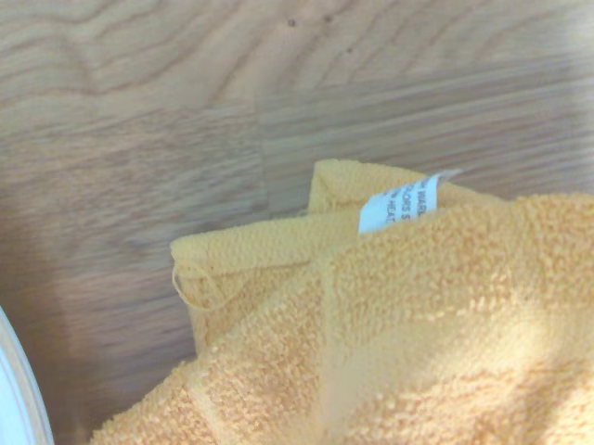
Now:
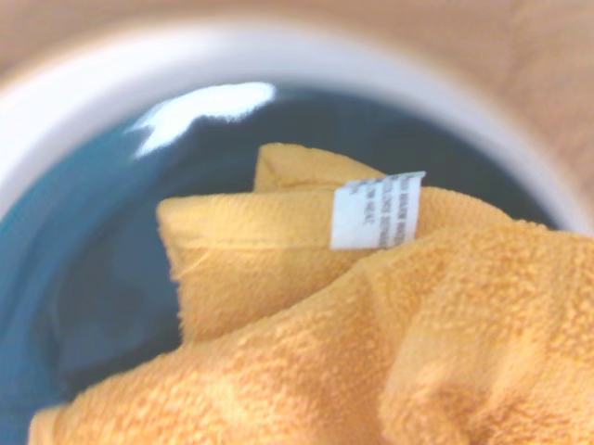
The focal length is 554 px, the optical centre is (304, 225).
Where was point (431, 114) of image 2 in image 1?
out of view
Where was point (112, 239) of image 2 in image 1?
out of view
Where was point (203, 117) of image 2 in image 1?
out of view
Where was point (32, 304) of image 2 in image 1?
out of view
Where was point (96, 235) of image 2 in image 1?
out of view
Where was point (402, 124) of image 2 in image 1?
out of view
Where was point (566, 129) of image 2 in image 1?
[31, 189]
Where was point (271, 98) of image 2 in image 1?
out of view
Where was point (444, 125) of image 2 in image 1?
out of view
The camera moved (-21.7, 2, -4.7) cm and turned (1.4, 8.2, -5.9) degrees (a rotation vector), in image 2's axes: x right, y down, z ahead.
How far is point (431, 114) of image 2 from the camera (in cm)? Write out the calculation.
Same point in image 1: out of view, so can't triangulate
Estimated depth ≈ 20.6 cm
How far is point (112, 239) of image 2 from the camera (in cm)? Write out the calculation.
Same point in image 1: out of view, so can't triangulate
Estimated depth ≈ 19.4 cm
